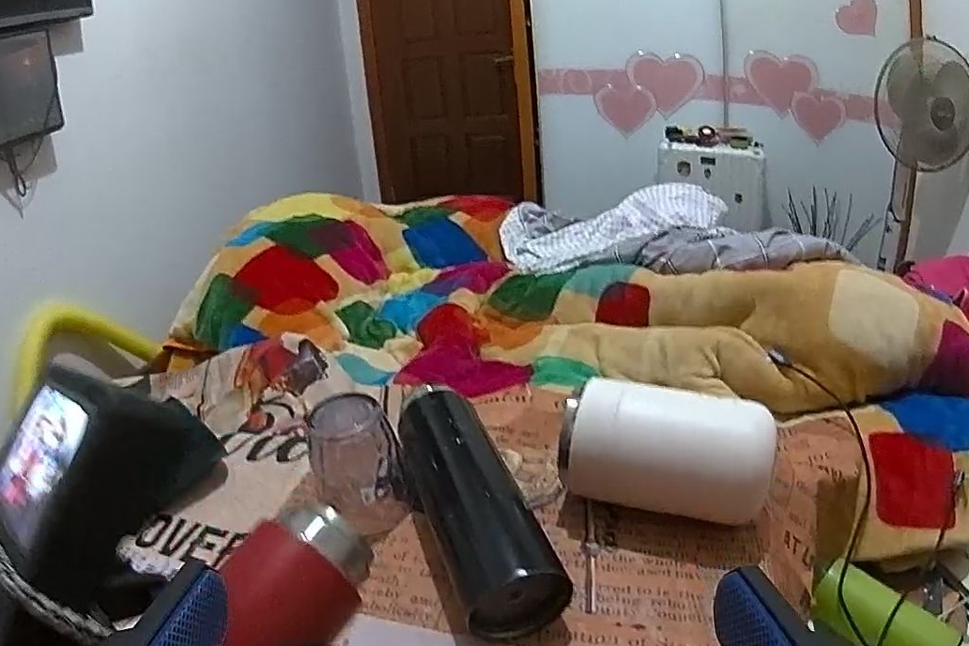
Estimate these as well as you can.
Sorting by position in the frame with the lowest in the image listed first, which of the white flask seen at column 672, row 452 or the red cup comes first?
a. the red cup
b. the white flask
Answer:
a. the red cup
If the lens is focused on the red cup, should I tell the photographer to turn the focus nearer or farther to sharpen the lime green bottle seen at column 884, row 621?
a. farther
b. nearer
Answer:
a. farther
One person says the red cup is left of the black flask seen at column 480, row 513 in the camera view; another says right. Which word did the correct person use: right or left?
a. right
b. left
Answer:
b. left
If a robot used the black flask seen at column 480, row 513's position as its estimate of where the red cup is, which way would that estimate be off in the image, left or right?
a. left
b. right
Answer:
b. right
Towing the red cup and the lime green bottle seen at column 884, row 621 away from the lens together, is the lime green bottle seen at column 884, row 621 the trailing one?
a. yes
b. no
Answer:
b. no
If someone said the white flask seen at column 672, row 452 is to the right of the lime green bottle seen at column 884, row 621 in this photo, would they be wrong?
a. no
b. yes
Answer:
b. yes
